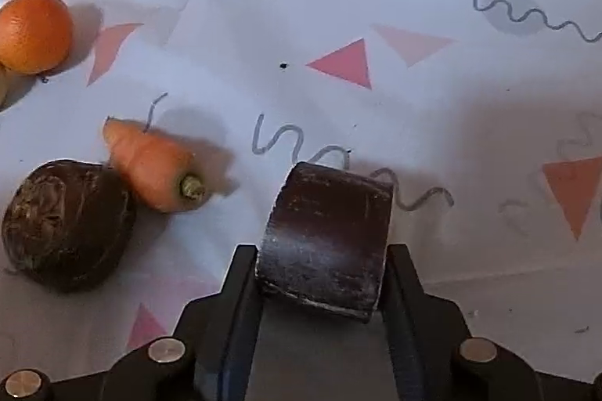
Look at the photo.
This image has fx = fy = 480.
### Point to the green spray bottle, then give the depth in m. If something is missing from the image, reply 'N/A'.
N/A

### Give a pixel on the carrot, and its distance along the optical axis in m. If something is missing from the image, reply 'N/A'.
[153, 167], 0.134 m

### Can the hand, opened 0.07 m, get around the dark cut chunk located at [327, 240]? Return a boolean. If something is missing from the image, reply 'N/A'.
True

